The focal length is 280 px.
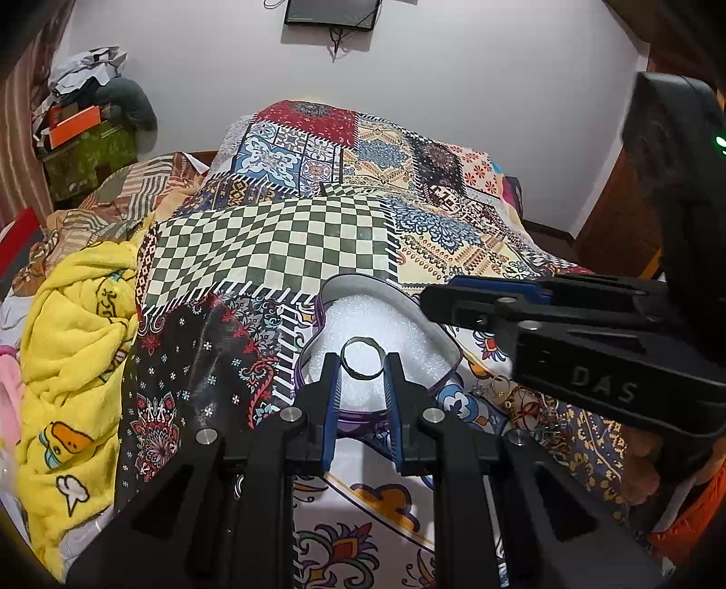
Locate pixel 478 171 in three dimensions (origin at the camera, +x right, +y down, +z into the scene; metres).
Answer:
(0.316, -0.332, 0.672)

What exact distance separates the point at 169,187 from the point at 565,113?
205.3 centimetres

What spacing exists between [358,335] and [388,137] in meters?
0.62

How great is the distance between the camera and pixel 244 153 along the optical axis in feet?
1.38

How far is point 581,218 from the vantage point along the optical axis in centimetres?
169.2

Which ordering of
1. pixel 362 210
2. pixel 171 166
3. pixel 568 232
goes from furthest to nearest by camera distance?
1. pixel 568 232
2. pixel 171 166
3. pixel 362 210

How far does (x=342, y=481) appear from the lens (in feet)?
0.40

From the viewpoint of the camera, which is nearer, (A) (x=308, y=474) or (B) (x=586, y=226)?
(A) (x=308, y=474)

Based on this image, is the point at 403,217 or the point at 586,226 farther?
the point at 586,226

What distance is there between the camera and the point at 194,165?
685 millimetres

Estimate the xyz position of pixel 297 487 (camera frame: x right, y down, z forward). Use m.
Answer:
(-0.035, 0.103, 0.118)

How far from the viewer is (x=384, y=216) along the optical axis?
0.889ft

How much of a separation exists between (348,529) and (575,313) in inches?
5.58

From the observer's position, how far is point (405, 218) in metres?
0.28

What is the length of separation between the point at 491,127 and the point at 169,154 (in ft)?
5.09

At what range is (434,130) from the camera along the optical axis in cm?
127.6

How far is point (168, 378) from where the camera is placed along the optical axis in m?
0.17

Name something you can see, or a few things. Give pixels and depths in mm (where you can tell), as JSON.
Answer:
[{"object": "yellow towel", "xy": [77, 345]}, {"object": "plain ring", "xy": [363, 360]}, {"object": "white foam", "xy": [395, 326], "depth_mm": 185}]
